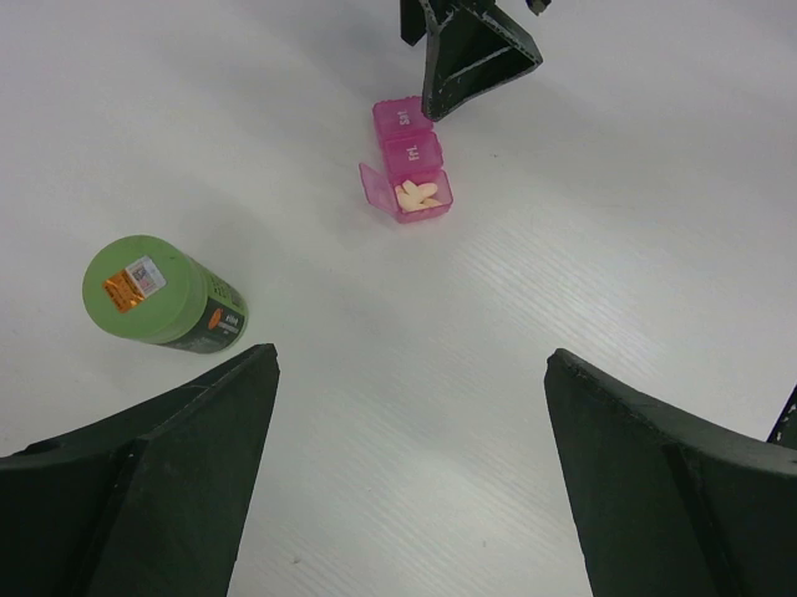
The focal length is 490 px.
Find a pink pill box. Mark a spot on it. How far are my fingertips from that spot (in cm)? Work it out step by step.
Where the fingertips would meet: at (407, 362), depth ≈ 14.9 cm
Pink pill box: at (407, 142), depth ≈ 33.4 cm
Ahead = object depth - fingertip depth = 33.4 - 14.9 = 18.5 cm
Right of the fingertips ≈ 0.1 cm
Down from the fingertips ≈ -12.7 cm
Straight-line distance = √(ahead² + right² + down²) = √(18.5² + 0.1² + (-12.7)²) = 22.4 cm
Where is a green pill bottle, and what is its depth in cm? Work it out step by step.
Pixel: (147, 292)
Opposite edges: (155, 343), (176, 249)
Apparent size = √((176 - 155)² + (343 - 249)²) = 96 px
Physical size ≈ 4.6 cm
Depth = focal length × physical size / apparent size = 490 × 4.6 / 96 = 23.5 cm
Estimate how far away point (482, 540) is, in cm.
31.0
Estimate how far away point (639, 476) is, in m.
0.087
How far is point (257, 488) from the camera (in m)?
0.309
